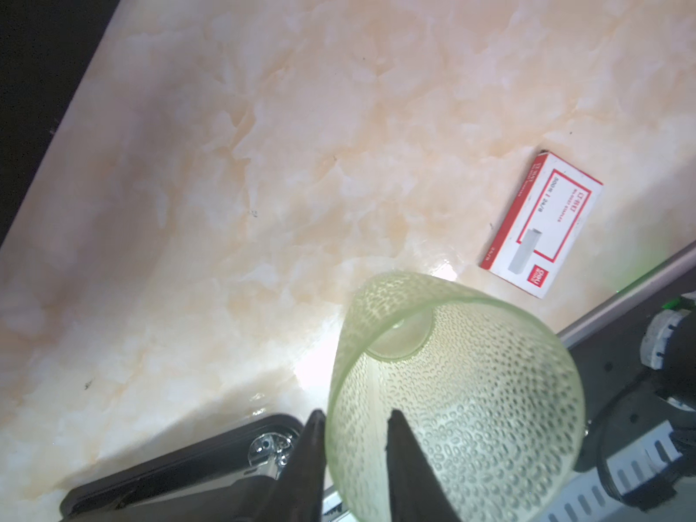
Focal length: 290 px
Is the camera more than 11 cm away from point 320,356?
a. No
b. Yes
b
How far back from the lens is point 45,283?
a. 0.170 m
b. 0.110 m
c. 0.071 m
a
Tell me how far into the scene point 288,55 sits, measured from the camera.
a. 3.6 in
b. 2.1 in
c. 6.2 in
c
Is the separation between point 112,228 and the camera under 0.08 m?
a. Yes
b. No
b
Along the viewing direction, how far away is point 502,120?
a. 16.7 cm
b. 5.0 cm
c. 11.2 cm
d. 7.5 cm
a
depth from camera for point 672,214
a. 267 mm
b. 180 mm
b
